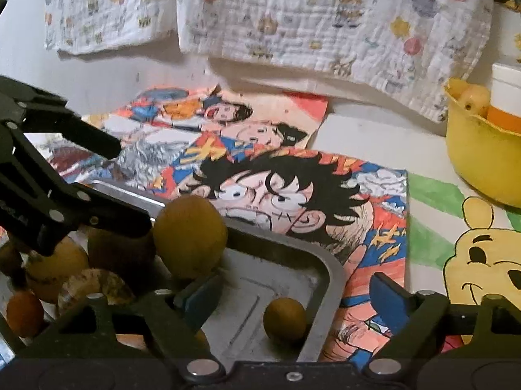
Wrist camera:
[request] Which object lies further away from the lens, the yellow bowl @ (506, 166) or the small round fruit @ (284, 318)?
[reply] The yellow bowl.
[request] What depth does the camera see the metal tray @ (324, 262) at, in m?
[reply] ~0.220 m.
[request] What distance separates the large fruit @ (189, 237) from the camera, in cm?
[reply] ~19.4 cm.
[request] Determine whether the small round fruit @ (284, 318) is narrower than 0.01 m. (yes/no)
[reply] No.
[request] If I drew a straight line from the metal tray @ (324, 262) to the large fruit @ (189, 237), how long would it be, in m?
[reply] ~0.096 m.
